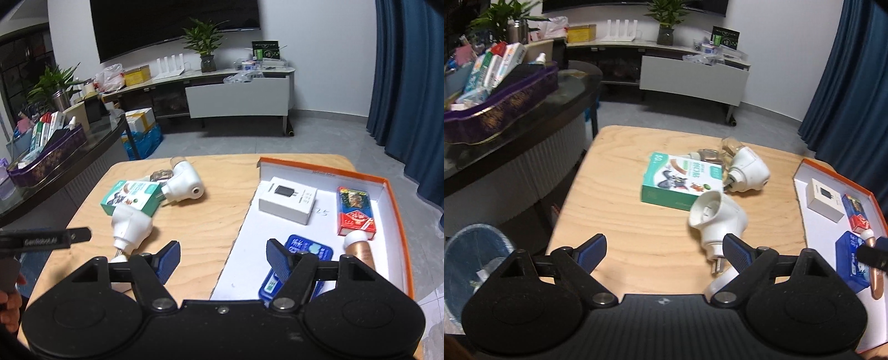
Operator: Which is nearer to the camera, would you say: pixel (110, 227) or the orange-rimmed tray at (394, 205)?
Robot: The orange-rimmed tray at (394, 205)
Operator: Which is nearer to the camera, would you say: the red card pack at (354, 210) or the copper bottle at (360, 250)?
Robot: The copper bottle
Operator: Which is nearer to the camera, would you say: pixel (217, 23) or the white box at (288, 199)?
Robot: The white box at (288, 199)
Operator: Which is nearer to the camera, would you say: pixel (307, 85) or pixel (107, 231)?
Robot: Pixel (107, 231)
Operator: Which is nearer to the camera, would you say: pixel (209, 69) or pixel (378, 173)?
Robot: Pixel (378, 173)
